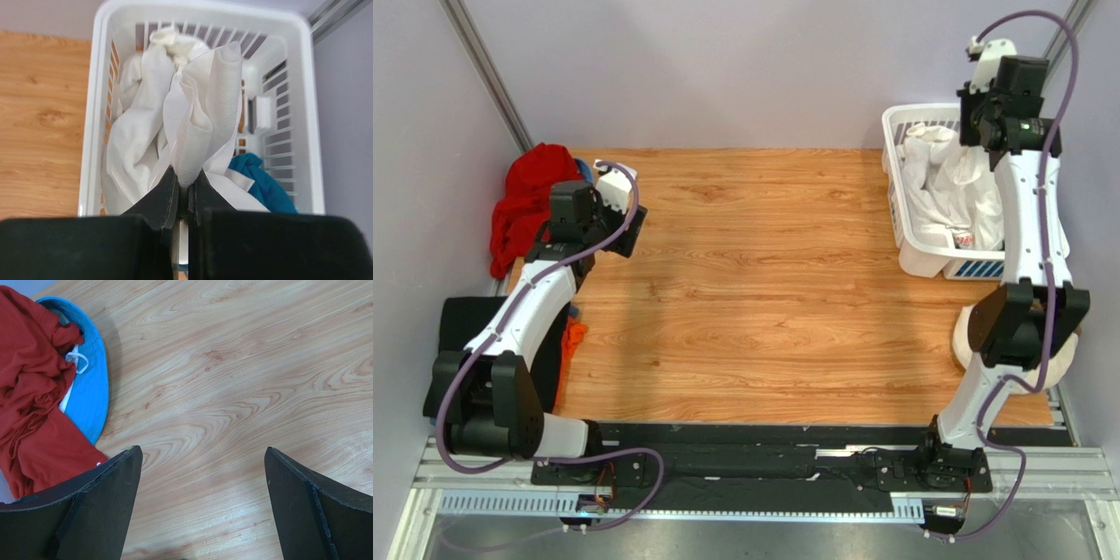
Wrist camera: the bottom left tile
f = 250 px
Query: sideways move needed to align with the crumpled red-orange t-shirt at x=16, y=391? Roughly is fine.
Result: 9 inches to the left
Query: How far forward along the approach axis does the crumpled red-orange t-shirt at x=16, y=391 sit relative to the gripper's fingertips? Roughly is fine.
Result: approximately 6 inches
